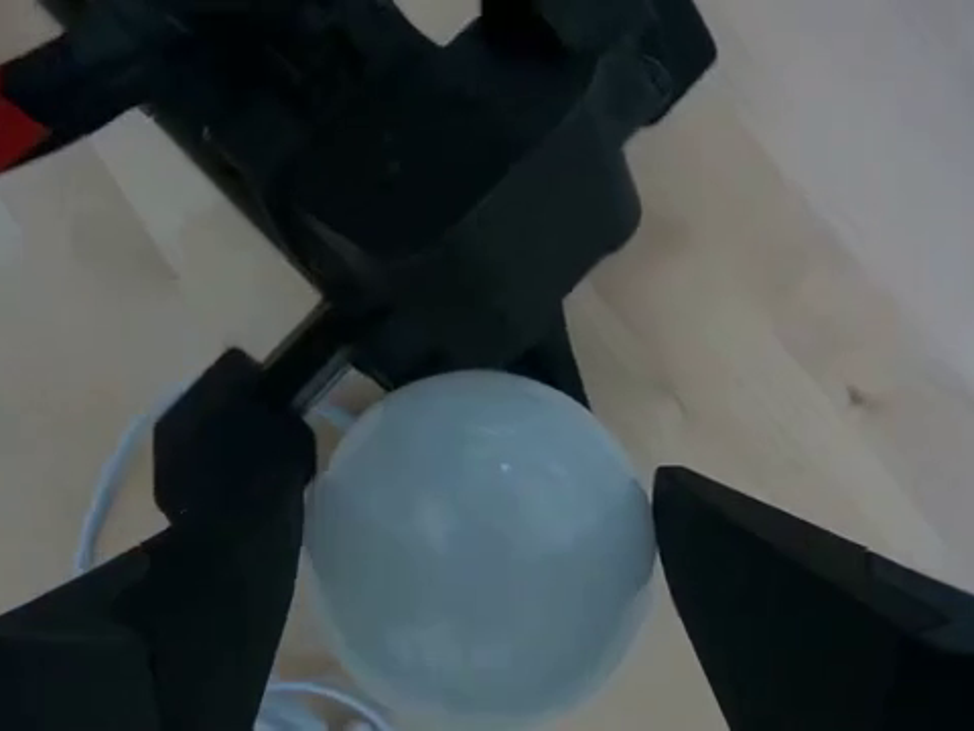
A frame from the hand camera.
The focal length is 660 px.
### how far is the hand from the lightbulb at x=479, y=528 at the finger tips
0.5 inches

